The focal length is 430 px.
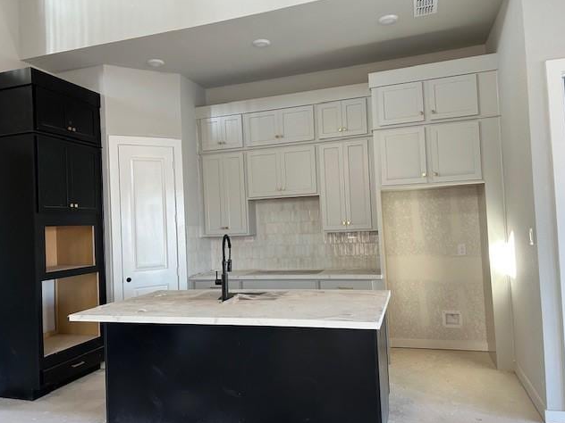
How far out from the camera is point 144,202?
4392 millimetres

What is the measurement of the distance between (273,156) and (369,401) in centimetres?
288

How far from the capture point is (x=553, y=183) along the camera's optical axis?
9.01 ft

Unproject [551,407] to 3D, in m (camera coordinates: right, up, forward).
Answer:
(1.69, -1.24, 2.74)

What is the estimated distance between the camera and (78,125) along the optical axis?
398 cm

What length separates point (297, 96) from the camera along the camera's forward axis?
4516 millimetres

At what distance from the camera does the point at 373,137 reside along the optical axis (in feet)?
13.6

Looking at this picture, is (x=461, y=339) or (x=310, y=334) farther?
(x=461, y=339)

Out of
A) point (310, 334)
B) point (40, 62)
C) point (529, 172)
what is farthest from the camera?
point (40, 62)

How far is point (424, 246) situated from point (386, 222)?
0.45 m

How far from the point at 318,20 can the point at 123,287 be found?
3.04m

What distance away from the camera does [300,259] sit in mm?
4844

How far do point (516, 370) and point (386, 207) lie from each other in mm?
1871

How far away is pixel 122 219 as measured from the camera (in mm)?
4258

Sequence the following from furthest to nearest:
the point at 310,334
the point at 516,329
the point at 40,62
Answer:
the point at 40,62
the point at 516,329
the point at 310,334

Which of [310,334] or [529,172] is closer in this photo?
[310,334]

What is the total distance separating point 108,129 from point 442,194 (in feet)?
11.1

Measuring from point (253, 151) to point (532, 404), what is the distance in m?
3.32

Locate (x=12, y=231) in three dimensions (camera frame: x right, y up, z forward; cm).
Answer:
(-219, -16, 352)

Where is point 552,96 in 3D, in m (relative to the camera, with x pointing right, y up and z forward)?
(1.72, 0.73, 2.77)

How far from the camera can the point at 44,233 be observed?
3.55 metres

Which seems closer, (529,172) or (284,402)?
(284,402)

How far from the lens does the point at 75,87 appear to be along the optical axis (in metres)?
3.97
